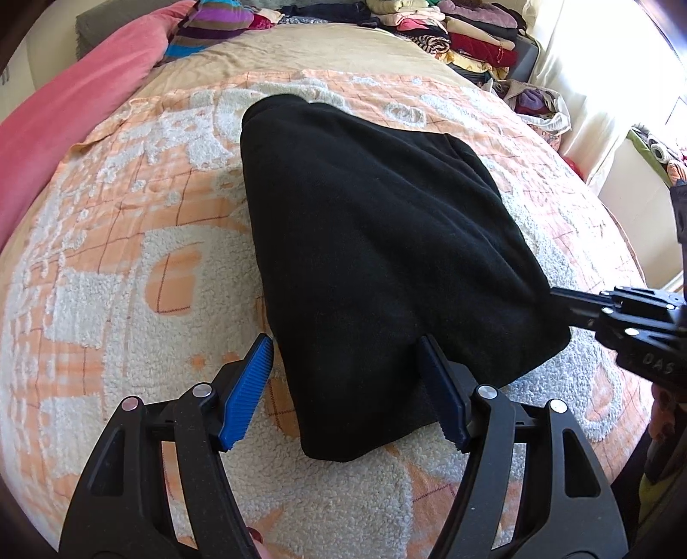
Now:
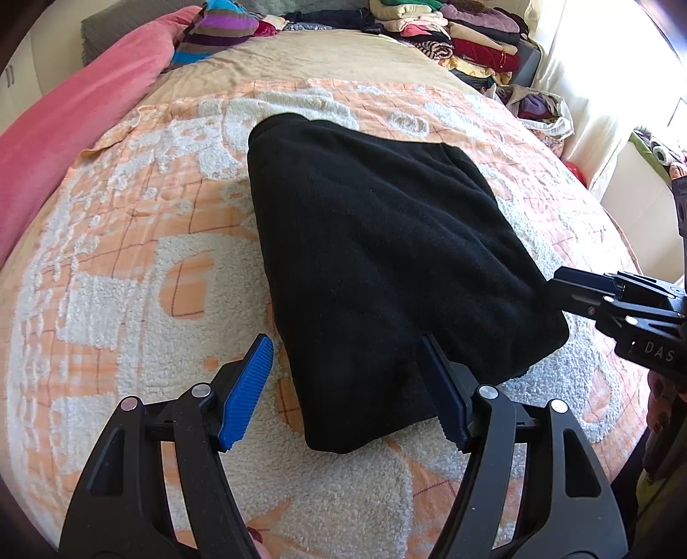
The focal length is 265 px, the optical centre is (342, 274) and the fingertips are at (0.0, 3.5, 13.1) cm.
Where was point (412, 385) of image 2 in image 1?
[413, 389]
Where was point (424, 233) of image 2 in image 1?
[434, 229]
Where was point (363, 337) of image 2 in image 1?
[359, 335]
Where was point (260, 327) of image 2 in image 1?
[249, 323]
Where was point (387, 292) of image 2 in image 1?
[391, 290]
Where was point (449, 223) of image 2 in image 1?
[458, 220]
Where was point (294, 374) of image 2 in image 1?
[288, 374]
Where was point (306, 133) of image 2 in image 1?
[306, 115]
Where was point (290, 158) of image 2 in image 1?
[287, 141]
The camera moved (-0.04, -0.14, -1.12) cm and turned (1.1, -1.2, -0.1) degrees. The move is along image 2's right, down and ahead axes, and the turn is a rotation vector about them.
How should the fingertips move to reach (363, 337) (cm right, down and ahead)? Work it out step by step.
Same point in image 1: (359, 335)
Lens distortion: small
Corrected for the turn = (359, 335) rotated by (-1.1, 1.2, 0.1) degrees = (365, 341)
Parallax in y = 341 − 337 = 4 px, too small to triangulate
Depth by eye ≈ 12.0 cm
Right of the camera = (x − centre x) × depth ÷ focal length = (363 − 342) × 12.0 ÷ 265 = 1.0 cm
Down from the camera = (y − centre y) × depth ÷ focal length = (337 − 274) × 12.0 ÷ 265 = 2.9 cm
Offset = (right, down, depth) − fingertips = (1.0, 2.9, 12.0) − (0.0, 3.5, 13.1) = (1.0, -0.6, -1.1) cm
Between the fingers? yes
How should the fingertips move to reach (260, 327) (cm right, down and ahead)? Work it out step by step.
Same point in image 1: (249, 323)
Lens distortion: small
Corrected for the turn = (249, 323) rotated by (-1.1, 1.2, 0.1) degrees = (255, 328)
Parallax in x = 255 − 260 = -5 px, too small to triangulate
Depth by eye ≈ 16.9 cm
Right of the camera ≈ -5.5 cm
Down from the camera ≈ 3.6 cm
Offset = (right, down, depth) − fingertips = (-5.5, 3.6, 16.9) − (0.0, 3.5, 13.1) = (-5.5, 0.1, 3.8) cm
Between the fingers? no
